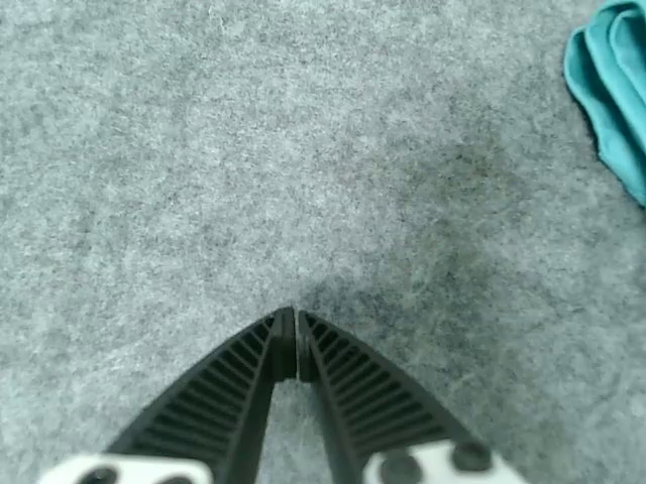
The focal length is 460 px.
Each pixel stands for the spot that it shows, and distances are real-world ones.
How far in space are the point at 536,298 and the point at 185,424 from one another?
0.433 feet

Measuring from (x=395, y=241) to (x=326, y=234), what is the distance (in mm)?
25

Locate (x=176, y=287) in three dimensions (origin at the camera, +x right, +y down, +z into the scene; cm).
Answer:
(-4.9, 1.8, 16.2)

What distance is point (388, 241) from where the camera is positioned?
168mm

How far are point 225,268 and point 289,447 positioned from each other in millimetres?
67

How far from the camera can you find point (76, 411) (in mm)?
157

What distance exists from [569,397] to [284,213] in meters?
0.123

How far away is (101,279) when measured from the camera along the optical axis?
160 millimetres

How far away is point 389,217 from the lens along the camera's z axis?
16.8 centimetres

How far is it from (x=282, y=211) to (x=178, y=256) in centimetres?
4.0

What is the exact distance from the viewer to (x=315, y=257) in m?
0.166

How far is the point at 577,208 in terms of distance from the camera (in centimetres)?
17.1

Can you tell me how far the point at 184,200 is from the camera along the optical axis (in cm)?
16.5

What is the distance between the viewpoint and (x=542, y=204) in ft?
0.559

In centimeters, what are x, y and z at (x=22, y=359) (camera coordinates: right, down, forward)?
(-9.9, 4.1, 15.6)

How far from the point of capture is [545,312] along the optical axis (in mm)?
168

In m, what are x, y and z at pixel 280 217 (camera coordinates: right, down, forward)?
(-0.013, -0.007, 0.166)

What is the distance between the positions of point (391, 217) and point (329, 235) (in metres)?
0.024
